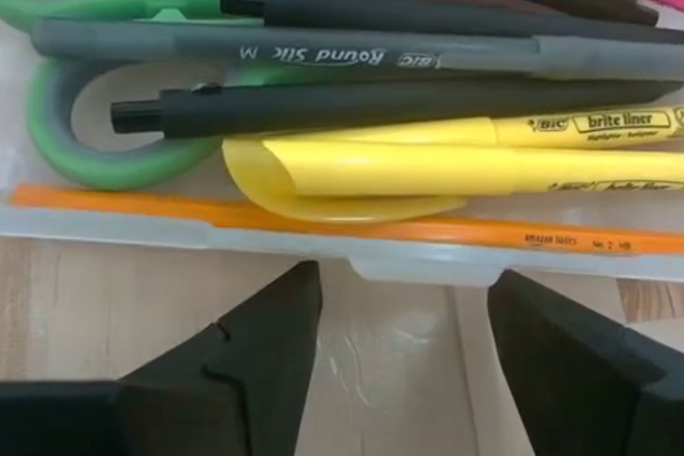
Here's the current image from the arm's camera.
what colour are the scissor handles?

the scissor handles are green and grey.

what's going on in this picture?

a dark two-fingered gripper is in front of a clear plastic bin holding pens, yellow highlighters, a pencil and green-handled scissors, on a wood-look surface.

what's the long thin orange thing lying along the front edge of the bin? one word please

pencil

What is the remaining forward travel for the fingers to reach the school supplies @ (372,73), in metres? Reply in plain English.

0.014 meters forward.

